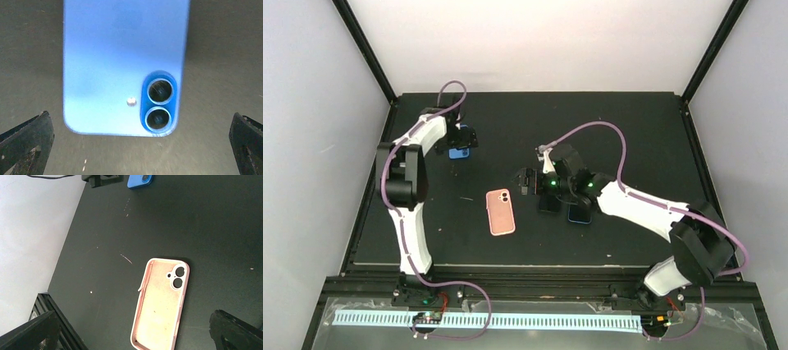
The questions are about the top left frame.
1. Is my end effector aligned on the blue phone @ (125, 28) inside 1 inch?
Nope
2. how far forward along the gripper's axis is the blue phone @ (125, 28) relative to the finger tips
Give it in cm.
Approx. 3.1 centimetres
